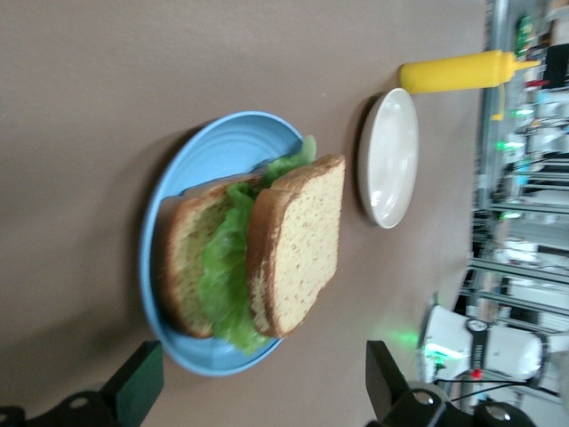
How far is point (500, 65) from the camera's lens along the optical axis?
0.481 meters

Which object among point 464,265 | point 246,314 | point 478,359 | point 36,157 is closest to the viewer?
point 36,157

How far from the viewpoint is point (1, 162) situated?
0.158 metres

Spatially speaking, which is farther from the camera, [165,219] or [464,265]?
[464,265]

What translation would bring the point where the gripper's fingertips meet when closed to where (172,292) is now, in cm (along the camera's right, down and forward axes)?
(-6.1, -1.6, 4.9)

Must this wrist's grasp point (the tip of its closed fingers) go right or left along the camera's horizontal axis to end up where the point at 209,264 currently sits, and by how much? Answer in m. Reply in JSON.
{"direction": "left", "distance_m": 0.038}

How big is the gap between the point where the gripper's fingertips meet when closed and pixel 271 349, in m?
0.149

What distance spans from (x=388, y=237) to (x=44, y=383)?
0.528 metres

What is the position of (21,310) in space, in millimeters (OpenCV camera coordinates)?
(-133, 46, 171)

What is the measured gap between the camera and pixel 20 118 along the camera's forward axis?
16.2 cm

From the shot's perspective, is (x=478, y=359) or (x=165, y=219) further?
(x=478, y=359)

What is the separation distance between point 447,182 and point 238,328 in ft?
2.914

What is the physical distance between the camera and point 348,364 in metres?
0.522

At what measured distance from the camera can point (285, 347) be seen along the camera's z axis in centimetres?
37.4

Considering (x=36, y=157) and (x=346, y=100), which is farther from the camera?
(x=346, y=100)

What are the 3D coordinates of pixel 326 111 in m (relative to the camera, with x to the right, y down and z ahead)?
(0.044, -0.119, 0.386)

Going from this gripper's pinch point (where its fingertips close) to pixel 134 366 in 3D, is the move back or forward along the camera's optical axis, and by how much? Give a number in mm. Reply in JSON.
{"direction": "back", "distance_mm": 38}

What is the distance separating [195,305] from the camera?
22.4cm

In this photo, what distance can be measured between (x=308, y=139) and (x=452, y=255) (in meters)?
1.064

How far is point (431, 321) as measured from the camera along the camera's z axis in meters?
0.923

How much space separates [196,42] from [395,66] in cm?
39.4

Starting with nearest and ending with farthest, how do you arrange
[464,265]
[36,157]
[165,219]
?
[36,157] < [165,219] < [464,265]

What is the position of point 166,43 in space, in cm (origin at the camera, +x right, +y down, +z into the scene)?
(-7.7, -11.1, 21.9)

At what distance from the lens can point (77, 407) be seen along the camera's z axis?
100mm

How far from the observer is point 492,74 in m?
0.489

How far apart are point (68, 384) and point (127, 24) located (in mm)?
208

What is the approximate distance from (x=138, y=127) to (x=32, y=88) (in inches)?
2.19
